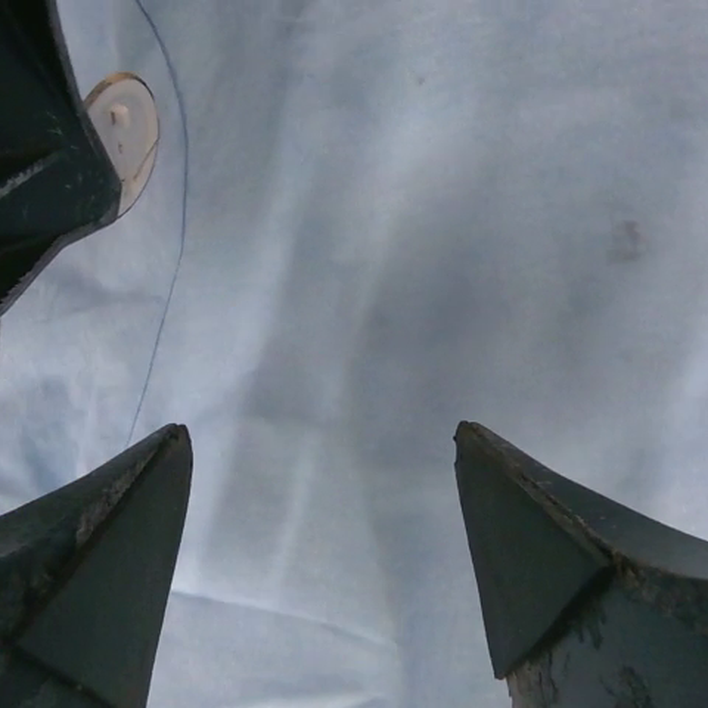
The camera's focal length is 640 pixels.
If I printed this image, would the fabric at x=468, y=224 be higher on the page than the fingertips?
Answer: yes
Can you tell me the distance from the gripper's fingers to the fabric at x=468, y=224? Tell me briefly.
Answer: roughly 8.5 cm
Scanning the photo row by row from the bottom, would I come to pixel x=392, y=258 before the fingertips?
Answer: no
